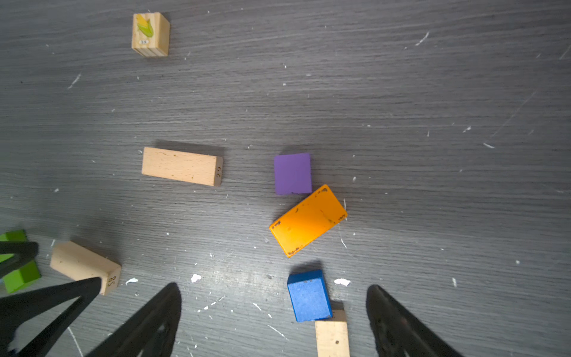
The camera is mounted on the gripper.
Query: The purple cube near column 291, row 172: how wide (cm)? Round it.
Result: 3 centimetres.
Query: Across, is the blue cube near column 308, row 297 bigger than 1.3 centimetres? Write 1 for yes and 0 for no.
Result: 1
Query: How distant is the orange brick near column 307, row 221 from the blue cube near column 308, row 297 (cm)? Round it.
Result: 6 centimetres.
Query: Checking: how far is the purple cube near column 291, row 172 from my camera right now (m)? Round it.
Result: 0.16 metres.
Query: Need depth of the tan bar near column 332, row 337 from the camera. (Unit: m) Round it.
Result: 0.16 metres.
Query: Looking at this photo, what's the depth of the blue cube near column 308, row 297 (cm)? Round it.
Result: 16 centimetres.
